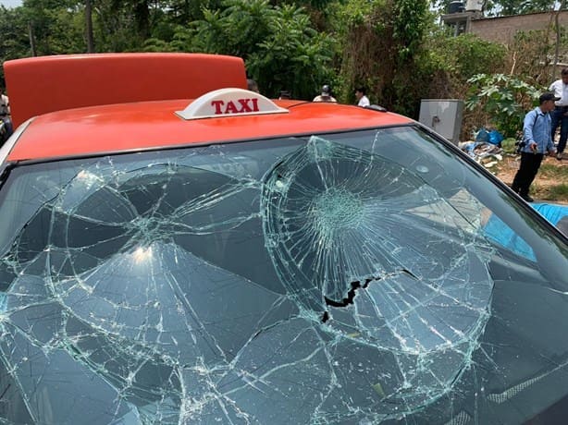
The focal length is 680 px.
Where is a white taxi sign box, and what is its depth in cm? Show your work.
Pixel: (229, 104)
Endpoints: (176, 111), (287, 109)
Size in the image = √((287 − 176)² + (111 − 109)²) = 111 px
Real size ≈ 32.8 cm
Depth = focal length × real size ÷ size in the image = 680 × 32.8 ÷ 111 = 200.9 cm
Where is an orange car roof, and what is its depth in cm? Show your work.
Pixel: (176, 127)
Endpoints: (20, 136), (409, 119)
Size in the image = √((409 − 20)² + (136 − 119)²) = 389 px
Real size ≈ 111.9 cm
Depth = focal length × real size ÷ size in the image = 680 × 111.9 ÷ 389 = 195.6 cm
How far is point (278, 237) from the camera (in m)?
1.876
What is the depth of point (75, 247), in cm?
183.9
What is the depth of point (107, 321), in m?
1.778
